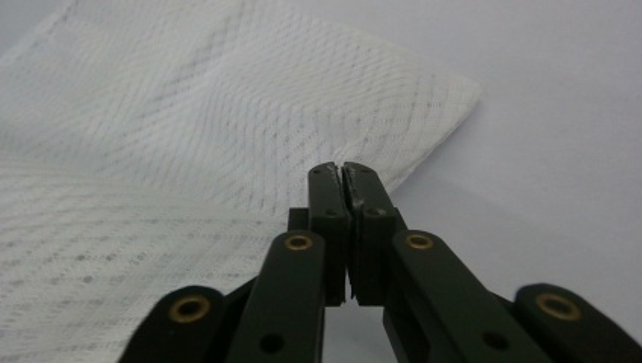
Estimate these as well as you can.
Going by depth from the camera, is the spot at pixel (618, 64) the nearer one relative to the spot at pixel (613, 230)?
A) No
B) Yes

A

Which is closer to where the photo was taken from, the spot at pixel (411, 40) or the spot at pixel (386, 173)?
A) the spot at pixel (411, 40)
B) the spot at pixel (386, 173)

B

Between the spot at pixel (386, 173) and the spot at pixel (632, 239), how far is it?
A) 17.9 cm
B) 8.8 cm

B

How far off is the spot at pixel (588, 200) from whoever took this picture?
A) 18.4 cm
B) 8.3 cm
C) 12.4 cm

C

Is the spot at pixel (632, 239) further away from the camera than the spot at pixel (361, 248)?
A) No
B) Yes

B

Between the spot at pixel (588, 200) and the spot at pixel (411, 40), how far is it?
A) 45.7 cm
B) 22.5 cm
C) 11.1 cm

C

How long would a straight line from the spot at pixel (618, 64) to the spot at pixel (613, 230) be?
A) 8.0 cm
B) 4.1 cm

A

